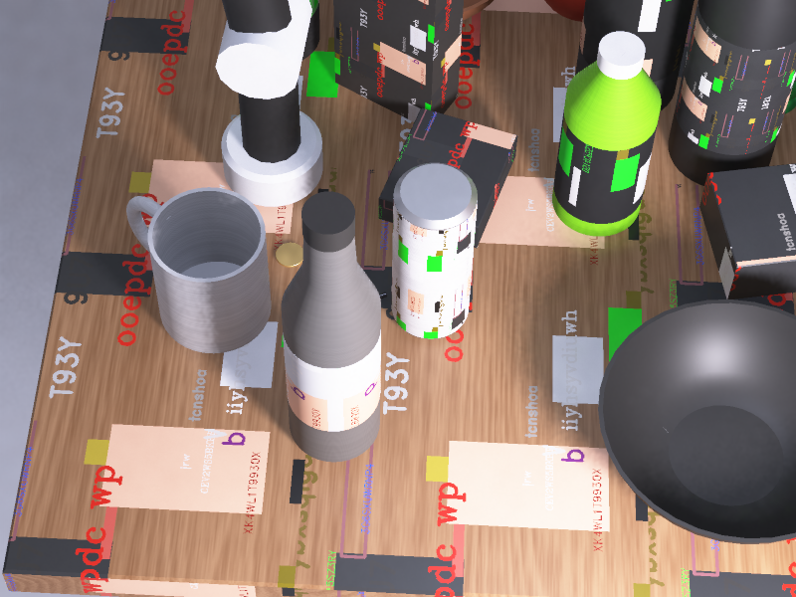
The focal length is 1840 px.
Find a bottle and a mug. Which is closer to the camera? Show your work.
Bottle: at (331, 337), depth ≈ 107.9 cm
Mug: at (207, 250), depth ≈ 126.9 cm
Comparison: 107.9 < 126.9
Closer: bottle
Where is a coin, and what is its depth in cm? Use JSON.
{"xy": [290, 255], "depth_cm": 128.7}
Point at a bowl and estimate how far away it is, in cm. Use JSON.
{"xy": [708, 419], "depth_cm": 121.5}
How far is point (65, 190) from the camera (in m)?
2.46
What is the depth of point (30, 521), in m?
1.17
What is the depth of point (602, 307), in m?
1.27
